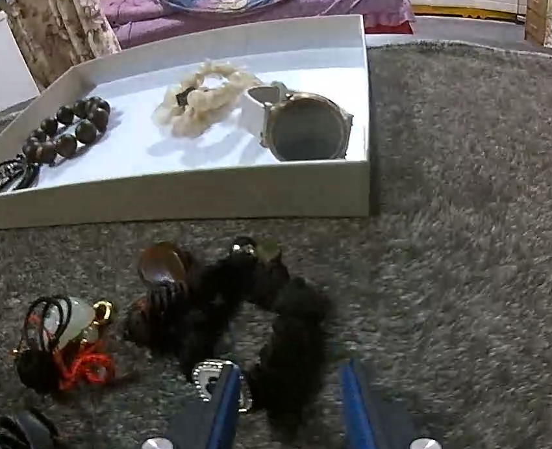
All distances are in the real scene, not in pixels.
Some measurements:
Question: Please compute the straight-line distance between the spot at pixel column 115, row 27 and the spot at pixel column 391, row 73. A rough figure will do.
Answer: Estimated: 255 cm.

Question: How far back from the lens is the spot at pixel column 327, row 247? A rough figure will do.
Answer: That's 18 cm.

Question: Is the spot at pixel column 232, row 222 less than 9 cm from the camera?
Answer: no

